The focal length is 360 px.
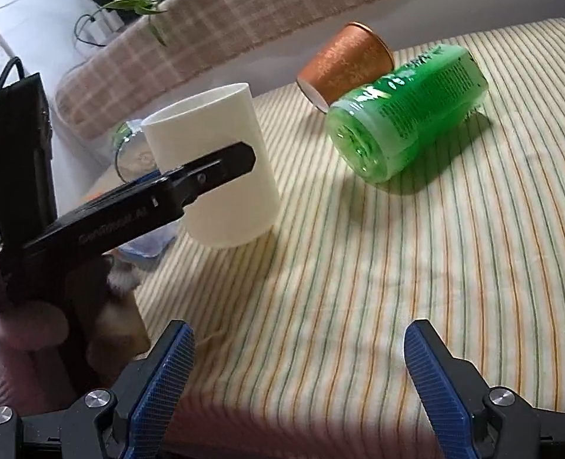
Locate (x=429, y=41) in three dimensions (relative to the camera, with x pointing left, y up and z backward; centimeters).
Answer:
(-19.0, 24.8, -40.1)

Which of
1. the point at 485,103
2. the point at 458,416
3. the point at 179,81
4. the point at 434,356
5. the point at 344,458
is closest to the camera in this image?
the point at 458,416

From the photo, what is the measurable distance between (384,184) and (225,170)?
0.118 metres

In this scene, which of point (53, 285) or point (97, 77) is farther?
point (97, 77)

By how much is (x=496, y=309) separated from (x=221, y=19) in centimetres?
48.0

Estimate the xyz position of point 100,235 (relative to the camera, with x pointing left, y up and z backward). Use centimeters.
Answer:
(7.8, -0.2, -14.2)

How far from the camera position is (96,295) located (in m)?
0.184

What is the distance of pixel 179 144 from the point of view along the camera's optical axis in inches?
7.55

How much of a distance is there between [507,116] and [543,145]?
0.154ft

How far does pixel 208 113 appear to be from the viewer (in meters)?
0.186

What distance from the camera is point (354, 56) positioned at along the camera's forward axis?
311 mm

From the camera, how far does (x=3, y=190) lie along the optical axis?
0.433ft

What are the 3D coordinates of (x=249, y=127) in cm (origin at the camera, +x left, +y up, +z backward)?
(1.9, 5.9, -20.3)

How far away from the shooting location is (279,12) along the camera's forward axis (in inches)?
16.46

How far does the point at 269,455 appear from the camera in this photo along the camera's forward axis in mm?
207

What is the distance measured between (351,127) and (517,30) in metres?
0.287

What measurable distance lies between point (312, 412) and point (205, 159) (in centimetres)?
14.2

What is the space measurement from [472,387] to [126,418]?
8.1 centimetres

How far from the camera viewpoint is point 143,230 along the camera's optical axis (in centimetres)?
14.8

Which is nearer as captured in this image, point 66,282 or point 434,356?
point 434,356

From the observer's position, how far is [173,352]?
0.317ft

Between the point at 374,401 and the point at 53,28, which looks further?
the point at 53,28

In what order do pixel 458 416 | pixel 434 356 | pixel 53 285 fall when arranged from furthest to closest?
pixel 53 285 > pixel 434 356 > pixel 458 416
